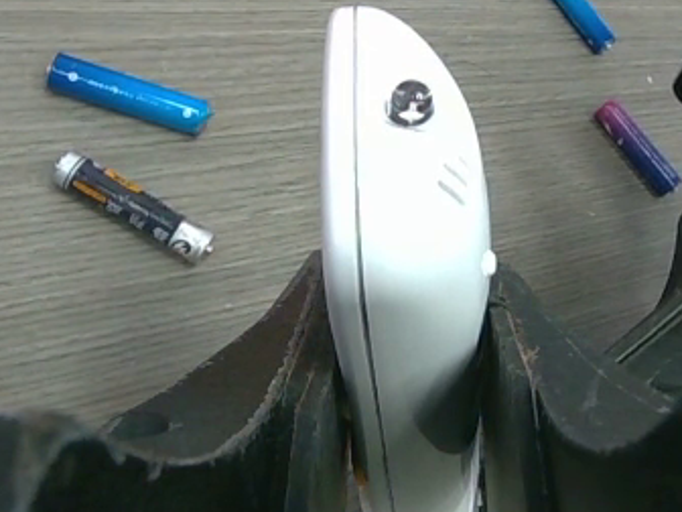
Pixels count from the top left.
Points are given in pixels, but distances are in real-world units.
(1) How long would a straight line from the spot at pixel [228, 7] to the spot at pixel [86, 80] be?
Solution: 0.061 meters
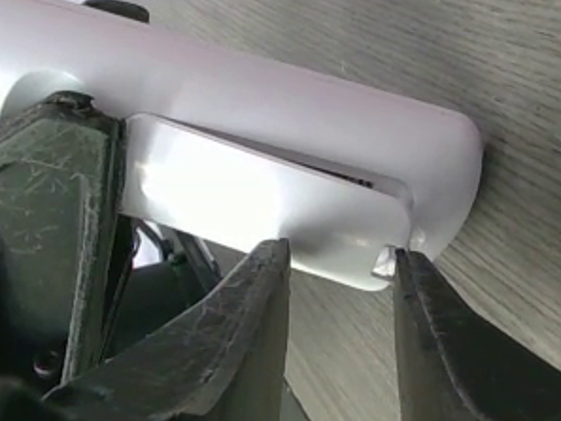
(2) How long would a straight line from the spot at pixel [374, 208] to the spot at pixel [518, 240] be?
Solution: 0.032 meters
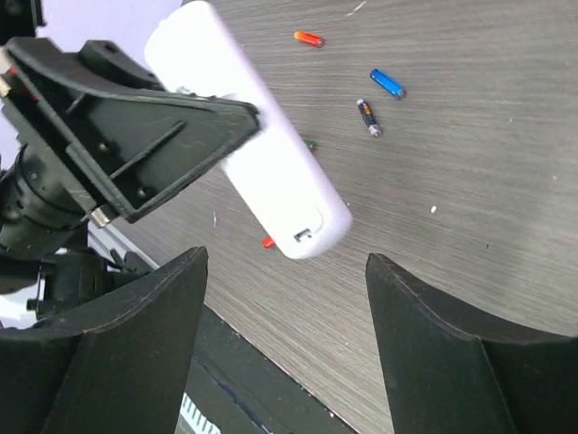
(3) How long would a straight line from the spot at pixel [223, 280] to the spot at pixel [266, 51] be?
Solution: 0.293 meters
